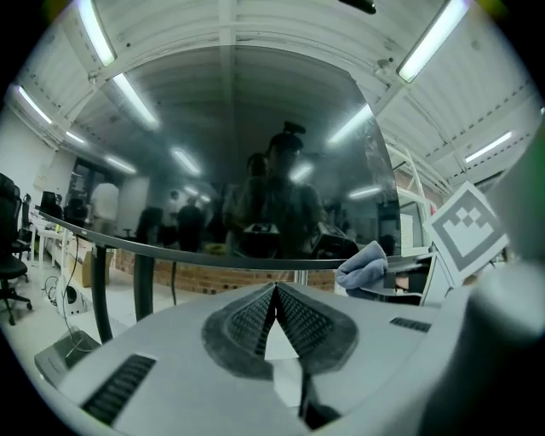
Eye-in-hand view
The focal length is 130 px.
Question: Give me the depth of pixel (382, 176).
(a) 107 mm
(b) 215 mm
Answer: (b) 215 mm

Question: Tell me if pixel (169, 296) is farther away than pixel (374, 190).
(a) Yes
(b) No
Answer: (a) Yes

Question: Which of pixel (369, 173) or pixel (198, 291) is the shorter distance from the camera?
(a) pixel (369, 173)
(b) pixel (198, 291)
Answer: (a) pixel (369, 173)

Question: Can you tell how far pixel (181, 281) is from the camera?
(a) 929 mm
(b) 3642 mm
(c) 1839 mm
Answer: (a) 929 mm

